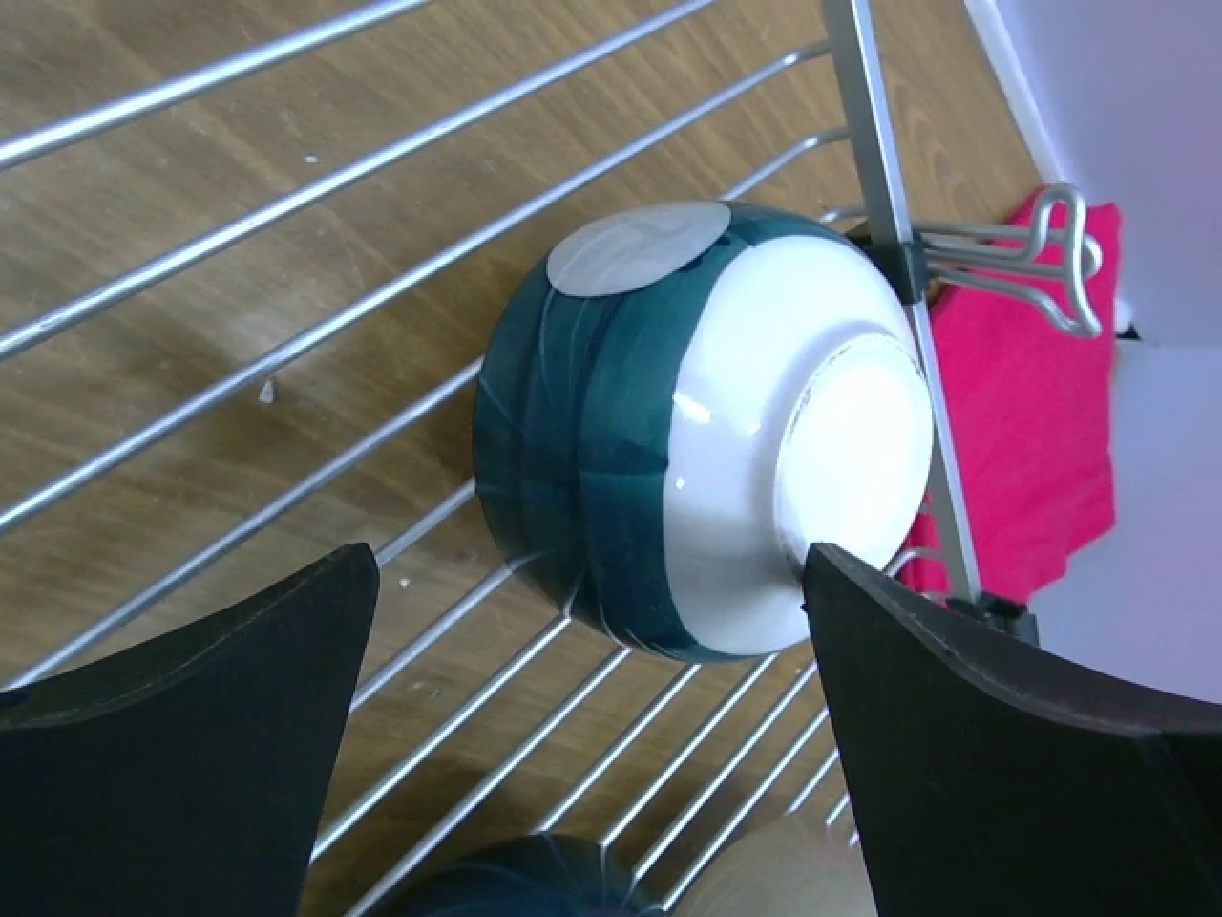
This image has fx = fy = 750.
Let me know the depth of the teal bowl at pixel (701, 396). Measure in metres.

About 0.137 m.

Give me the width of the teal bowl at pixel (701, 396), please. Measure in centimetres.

About 10.1 cm.

